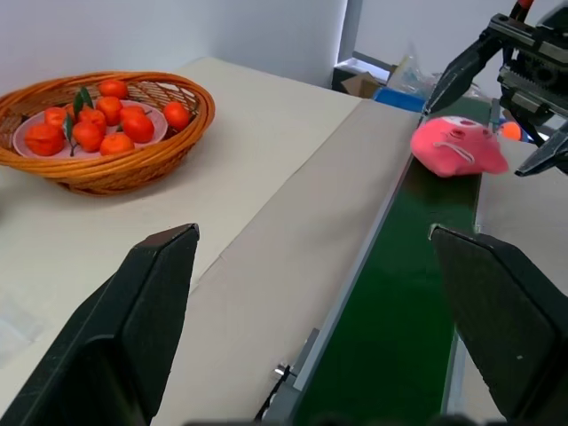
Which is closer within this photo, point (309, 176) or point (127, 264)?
point (127, 264)

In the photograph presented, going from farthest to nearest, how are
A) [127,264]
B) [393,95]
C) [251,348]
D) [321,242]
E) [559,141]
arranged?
[393,95] > [321,242] > [251,348] > [559,141] > [127,264]

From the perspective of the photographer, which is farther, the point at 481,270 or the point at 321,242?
the point at 321,242

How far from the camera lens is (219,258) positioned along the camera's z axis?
35.0 cm

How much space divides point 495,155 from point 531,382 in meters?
0.348

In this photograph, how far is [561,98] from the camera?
0.682ft

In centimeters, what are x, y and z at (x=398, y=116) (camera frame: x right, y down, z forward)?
(20.0, -17.3, 61.3)

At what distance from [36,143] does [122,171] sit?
0.415ft

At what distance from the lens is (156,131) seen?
44.4 centimetres

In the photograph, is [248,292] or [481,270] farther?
[248,292]

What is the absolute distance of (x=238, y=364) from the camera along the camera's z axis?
271 mm

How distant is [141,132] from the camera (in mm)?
427

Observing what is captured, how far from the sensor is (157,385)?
70mm

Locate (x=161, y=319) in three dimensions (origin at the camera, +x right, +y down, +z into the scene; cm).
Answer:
(-2.6, 2.2, 7.2)

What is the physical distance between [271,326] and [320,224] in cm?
14.1

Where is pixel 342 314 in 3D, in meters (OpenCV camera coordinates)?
(0.040, 0.071, 0.246)

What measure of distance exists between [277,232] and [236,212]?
0.182 ft

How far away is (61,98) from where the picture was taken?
0.470 meters

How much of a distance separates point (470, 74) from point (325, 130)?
1.121 feet

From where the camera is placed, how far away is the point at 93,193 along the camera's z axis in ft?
1.279

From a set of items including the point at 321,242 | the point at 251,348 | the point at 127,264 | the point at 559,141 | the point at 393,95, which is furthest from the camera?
the point at 393,95

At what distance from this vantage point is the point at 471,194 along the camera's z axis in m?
0.371

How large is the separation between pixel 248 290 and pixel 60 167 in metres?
0.210
